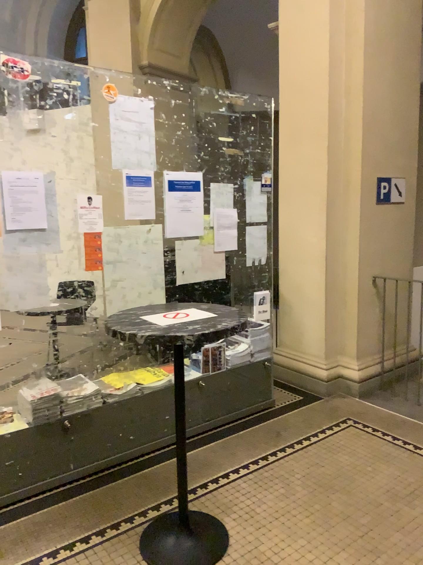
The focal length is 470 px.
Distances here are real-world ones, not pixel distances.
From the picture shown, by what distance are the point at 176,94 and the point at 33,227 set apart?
1241 millimetres

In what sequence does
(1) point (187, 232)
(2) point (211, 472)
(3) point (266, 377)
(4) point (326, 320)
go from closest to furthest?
(2) point (211, 472) < (1) point (187, 232) < (3) point (266, 377) < (4) point (326, 320)

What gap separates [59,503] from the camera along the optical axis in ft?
8.44

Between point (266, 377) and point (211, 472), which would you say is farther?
point (266, 377)

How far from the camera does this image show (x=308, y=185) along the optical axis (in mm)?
3941

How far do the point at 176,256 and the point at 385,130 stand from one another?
2193 mm

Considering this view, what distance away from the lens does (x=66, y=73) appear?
8.38ft

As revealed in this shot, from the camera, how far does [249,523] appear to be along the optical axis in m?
2.38

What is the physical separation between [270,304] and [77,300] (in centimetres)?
205

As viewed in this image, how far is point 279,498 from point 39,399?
4.75 feet

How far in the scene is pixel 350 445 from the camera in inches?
122

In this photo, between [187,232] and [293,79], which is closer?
[187,232]

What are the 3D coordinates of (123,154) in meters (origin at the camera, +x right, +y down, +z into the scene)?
(-0.52, -0.73, 2.81)

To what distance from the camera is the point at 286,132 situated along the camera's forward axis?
4059 millimetres

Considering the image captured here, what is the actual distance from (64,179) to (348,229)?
2.34 meters

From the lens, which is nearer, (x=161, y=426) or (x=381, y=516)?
(x=381, y=516)

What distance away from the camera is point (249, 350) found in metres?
3.61

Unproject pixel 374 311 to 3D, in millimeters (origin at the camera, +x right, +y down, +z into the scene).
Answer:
(1455, 309, 4145)

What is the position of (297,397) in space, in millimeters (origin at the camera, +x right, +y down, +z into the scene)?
(735, 1023, 3955)

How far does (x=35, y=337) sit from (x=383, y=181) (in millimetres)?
3056

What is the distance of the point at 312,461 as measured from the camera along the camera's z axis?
2.93 meters

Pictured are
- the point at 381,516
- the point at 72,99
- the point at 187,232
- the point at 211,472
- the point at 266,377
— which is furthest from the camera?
the point at 266,377

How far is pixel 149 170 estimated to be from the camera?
291cm
